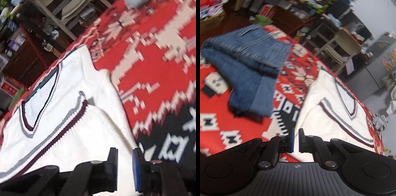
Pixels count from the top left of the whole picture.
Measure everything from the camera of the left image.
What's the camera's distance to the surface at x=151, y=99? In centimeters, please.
~22.9 cm

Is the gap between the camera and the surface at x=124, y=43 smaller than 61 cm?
yes

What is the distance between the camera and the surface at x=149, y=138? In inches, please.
~7.9 in

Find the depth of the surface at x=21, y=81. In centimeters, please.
~203.3 cm

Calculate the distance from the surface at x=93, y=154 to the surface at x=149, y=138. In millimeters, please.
~68 mm

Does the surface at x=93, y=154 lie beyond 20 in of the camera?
no

